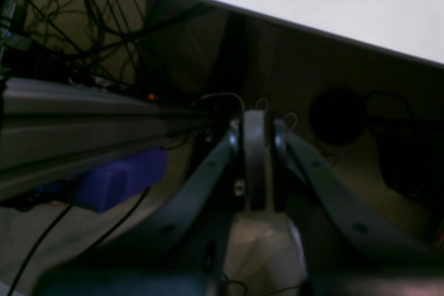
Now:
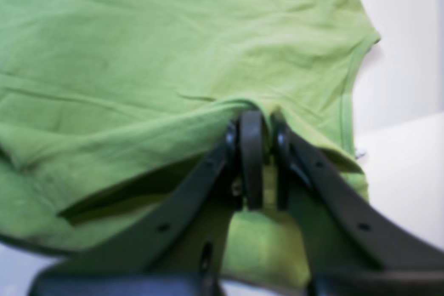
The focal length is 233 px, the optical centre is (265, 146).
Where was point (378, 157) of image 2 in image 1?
out of view
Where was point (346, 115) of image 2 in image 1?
out of view
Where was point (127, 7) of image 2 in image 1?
out of view
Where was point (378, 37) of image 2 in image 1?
out of view
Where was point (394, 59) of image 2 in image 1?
out of view
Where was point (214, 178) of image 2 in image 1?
on the gripper
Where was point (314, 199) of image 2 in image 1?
on the gripper
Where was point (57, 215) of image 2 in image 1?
out of view
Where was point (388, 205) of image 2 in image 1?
out of view
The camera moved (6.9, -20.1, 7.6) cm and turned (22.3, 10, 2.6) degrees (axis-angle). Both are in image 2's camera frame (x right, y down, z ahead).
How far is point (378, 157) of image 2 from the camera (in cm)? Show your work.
Same point in image 1: out of view, so can't triangulate
Estimated depth ≈ 20.0 cm
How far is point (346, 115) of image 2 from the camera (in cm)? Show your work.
Same point in image 1: out of view, so can't triangulate
Estimated depth ≈ 20.2 cm
